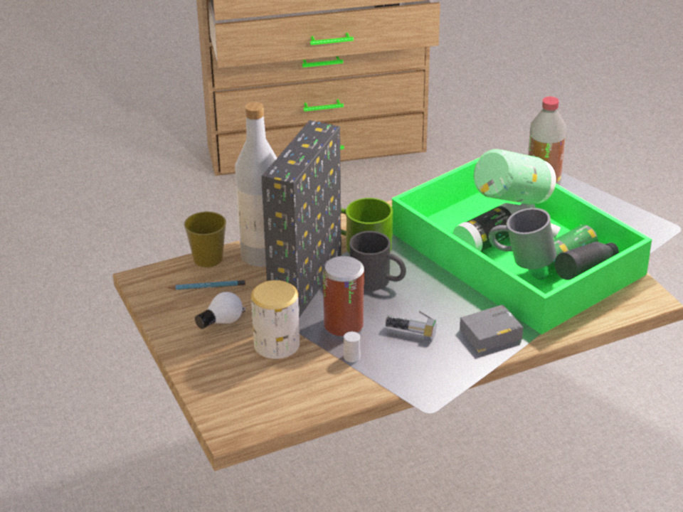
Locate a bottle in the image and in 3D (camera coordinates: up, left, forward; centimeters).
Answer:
(583,259), at (-0.5, -40.5, 227.3)

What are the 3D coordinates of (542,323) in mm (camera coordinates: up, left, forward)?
(-111, -328, 2221)

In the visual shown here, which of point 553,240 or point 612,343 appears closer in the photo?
point 553,240

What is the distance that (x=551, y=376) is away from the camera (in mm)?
3120

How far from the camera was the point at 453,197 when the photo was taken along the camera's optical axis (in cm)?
253.2

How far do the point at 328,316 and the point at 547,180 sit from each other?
1.601 ft

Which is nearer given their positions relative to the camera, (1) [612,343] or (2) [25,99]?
(1) [612,343]

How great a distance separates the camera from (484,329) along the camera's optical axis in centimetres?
220.3

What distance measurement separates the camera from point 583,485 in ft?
9.316

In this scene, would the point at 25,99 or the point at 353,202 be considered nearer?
the point at 353,202

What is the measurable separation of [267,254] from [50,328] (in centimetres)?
122.3

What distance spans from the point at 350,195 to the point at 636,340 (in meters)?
0.924

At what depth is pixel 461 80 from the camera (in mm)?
4267

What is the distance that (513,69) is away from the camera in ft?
14.190

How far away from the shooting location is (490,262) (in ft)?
7.453

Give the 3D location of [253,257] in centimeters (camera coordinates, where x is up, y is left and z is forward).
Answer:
(-0.3, 15.4, 238.7)

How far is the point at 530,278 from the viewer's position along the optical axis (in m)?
2.354

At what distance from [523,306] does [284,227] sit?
41.9cm
